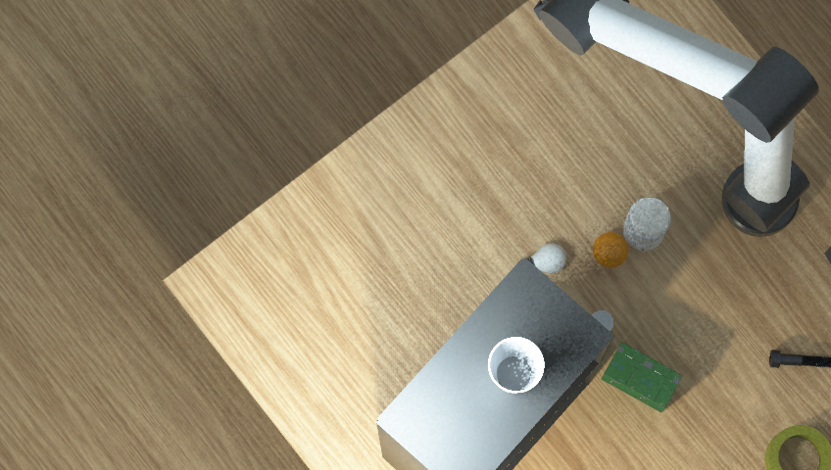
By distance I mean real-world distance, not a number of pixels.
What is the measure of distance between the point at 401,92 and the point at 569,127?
884 millimetres

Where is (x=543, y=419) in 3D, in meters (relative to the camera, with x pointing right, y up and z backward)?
(0.204, -0.294, -3.919)

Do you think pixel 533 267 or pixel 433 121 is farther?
pixel 433 121

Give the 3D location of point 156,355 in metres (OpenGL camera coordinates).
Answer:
(-0.527, -0.246, -5.005)

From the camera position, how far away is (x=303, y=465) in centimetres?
496.1

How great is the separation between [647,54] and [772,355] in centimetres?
65.0

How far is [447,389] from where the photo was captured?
3.671 metres

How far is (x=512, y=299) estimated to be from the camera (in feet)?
12.127

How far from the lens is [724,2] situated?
514.0cm

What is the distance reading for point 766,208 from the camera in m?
4.114

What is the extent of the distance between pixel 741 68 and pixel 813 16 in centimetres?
146.0

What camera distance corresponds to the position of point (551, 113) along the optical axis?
428.6 cm

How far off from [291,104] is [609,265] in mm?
1126

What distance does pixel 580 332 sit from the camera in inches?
145.14

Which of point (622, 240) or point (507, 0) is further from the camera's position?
point (507, 0)

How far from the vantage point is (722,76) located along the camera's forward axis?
3.738 m

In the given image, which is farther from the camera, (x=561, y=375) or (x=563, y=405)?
(x=563, y=405)
